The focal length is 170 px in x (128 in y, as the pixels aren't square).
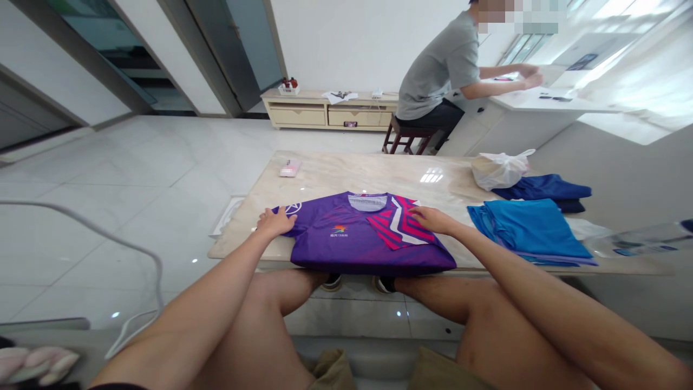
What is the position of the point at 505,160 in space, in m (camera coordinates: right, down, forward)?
(0.619, -0.179, 0.643)

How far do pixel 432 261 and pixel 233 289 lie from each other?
0.477m

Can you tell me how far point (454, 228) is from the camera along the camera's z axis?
1.289 feet

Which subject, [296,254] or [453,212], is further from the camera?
[453,212]

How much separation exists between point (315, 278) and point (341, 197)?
36.7cm

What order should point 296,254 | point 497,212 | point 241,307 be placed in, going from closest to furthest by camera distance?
point 241,307
point 296,254
point 497,212

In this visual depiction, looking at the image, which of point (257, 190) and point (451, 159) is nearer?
point (257, 190)

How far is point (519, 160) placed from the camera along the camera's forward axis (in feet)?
2.121

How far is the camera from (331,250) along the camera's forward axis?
499mm

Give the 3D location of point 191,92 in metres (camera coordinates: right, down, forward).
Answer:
(-1.760, -1.592, 1.949)

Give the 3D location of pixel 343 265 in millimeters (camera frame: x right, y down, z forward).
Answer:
(-1, 270, 495)

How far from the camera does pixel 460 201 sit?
0.660 metres

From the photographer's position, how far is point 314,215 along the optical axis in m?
0.584

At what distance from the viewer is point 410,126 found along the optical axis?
1166 millimetres

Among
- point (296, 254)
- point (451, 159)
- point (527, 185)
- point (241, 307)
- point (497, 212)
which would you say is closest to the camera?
point (241, 307)

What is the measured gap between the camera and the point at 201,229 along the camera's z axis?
139.2cm

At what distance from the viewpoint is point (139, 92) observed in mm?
2476

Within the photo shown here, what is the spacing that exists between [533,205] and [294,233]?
2.590 feet

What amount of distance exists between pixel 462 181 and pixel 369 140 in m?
1.406

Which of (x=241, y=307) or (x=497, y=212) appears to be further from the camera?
(x=497, y=212)

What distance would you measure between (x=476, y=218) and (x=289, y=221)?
2.087 ft

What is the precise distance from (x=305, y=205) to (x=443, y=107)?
118.5cm

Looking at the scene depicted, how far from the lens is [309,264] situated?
48.4cm
